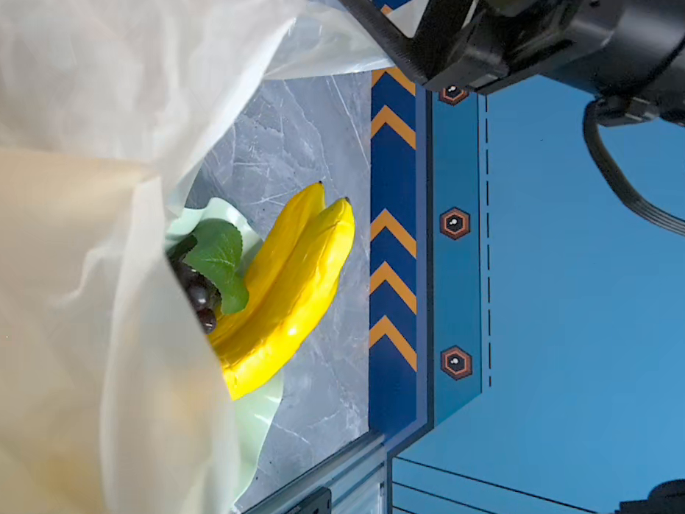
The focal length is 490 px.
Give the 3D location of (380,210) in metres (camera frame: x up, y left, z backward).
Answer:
(0.074, -0.053, -0.887)

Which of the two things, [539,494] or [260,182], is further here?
[539,494]

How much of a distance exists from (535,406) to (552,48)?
68.2 cm

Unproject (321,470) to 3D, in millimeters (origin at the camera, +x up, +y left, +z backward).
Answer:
(-253, 34, -672)

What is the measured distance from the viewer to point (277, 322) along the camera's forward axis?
0.38 m

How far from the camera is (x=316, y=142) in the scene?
0.65 metres

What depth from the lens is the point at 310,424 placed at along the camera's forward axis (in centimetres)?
64.1

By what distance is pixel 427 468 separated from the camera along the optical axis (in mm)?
856

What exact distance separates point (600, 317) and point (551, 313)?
5.1 centimetres

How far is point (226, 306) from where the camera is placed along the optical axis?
36.4cm

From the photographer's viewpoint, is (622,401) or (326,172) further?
(622,401)

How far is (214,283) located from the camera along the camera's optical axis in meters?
0.33

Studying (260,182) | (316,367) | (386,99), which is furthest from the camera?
(386,99)

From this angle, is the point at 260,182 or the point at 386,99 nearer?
the point at 260,182

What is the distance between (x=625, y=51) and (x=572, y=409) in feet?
2.16

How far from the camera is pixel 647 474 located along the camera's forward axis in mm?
758

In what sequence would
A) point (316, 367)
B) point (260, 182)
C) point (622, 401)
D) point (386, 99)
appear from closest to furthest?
point (260, 182) → point (316, 367) → point (622, 401) → point (386, 99)

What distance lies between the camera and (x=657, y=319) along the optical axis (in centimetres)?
75.3

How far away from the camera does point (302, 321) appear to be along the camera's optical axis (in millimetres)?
384

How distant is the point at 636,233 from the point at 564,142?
0.14 metres

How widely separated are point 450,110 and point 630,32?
662 mm

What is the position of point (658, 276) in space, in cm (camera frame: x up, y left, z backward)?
(-1.7, -36.5, -75.3)

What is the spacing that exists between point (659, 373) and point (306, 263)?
557 millimetres
